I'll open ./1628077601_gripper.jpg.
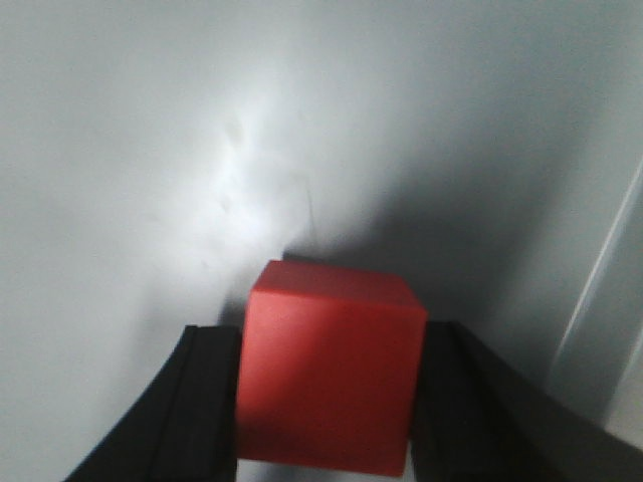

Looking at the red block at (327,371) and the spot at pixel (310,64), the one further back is the spot at pixel (310,64).
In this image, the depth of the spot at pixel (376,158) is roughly 12.9 cm.
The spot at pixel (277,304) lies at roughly 9.3 cm from the camera.
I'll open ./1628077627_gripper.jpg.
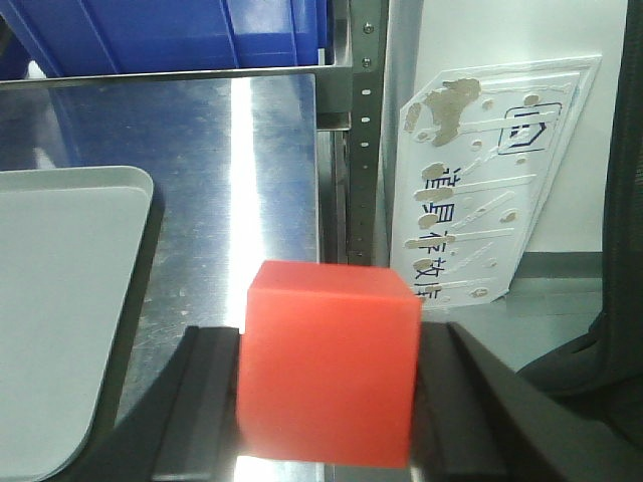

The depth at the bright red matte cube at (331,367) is 9.2 cm.
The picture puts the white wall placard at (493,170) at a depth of 90.5 cm.
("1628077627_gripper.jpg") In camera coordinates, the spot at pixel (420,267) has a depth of 107.9 cm.
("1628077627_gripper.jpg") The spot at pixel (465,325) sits 118.2 cm from the camera.
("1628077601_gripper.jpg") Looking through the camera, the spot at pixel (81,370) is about 14.3 cm away.
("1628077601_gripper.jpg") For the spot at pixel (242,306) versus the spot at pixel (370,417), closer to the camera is the spot at pixel (370,417).
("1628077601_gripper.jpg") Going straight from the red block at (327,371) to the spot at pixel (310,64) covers 7.7 cm.
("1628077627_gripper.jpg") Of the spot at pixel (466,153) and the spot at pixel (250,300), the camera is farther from the spot at pixel (466,153).
